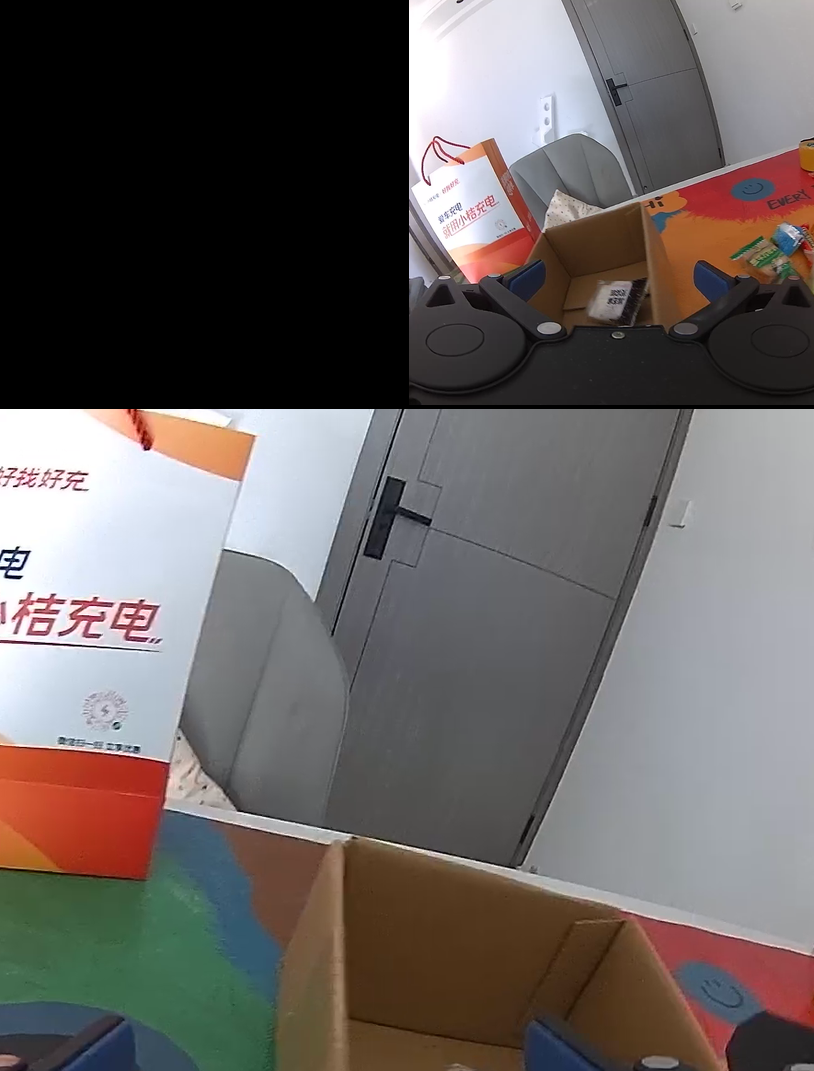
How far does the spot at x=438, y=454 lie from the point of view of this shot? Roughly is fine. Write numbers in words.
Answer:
One hundred seventy-eight centimetres
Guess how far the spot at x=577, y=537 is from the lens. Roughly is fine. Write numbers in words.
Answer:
One hundred ninety-two centimetres
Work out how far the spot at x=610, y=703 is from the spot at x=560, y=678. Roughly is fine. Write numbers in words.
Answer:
Eighteen centimetres
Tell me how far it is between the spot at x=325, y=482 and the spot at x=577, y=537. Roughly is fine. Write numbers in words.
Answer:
Seventy-three centimetres
